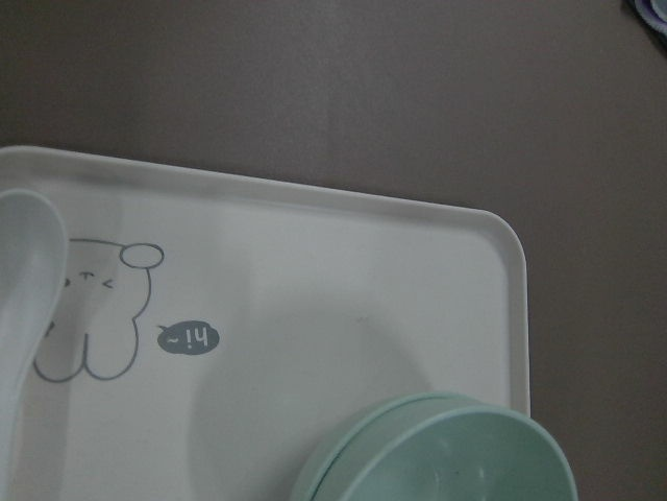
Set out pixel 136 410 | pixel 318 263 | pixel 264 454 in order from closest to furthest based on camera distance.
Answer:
1. pixel 136 410
2. pixel 264 454
3. pixel 318 263

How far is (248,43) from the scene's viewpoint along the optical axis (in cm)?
26.4

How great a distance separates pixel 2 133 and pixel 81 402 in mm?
124

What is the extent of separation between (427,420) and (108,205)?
0.172m

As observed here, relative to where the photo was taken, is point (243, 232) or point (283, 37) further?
point (283, 37)

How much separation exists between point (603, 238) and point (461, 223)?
13.2 centimetres

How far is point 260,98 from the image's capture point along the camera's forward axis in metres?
0.263

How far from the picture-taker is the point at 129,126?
0.770ft

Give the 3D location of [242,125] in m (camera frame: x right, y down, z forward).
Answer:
(-0.049, -0.068, 0.257)

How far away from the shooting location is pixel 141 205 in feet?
0.760

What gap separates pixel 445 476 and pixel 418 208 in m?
0.147

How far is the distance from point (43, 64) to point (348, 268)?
0.178 meters

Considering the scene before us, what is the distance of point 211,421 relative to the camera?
23.3 cm

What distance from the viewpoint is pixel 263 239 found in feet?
0.831

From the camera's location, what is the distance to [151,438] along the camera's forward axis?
0.727 ft

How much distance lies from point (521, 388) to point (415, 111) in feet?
0.610

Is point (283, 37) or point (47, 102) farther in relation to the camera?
point (283, 37)

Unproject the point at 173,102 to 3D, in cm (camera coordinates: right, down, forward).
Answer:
(-8.1, -7.6, 24.4)

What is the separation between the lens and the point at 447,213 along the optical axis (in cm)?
29.5

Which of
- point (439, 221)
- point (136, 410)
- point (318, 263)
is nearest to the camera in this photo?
point (136, 410)

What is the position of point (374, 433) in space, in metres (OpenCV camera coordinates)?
(0.017, 0.076, 0.204)

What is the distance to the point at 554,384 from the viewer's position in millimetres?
323

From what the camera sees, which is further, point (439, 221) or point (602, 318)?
point (602, 318)
